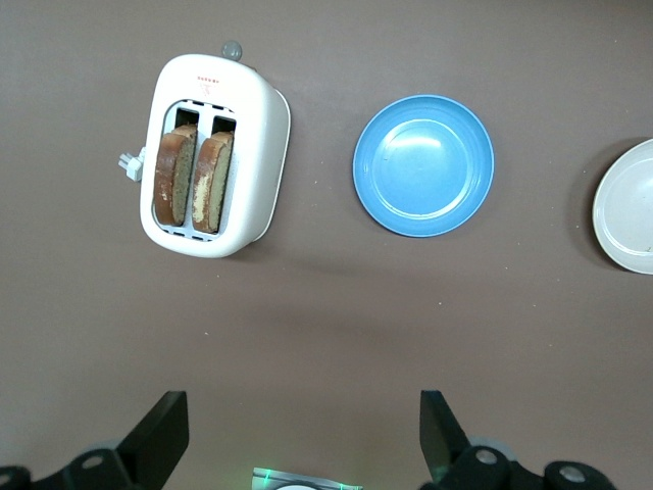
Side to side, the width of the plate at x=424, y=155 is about 19.7 cm.
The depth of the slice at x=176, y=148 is 37.5 cm.
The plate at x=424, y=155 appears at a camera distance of 57.1 cm.
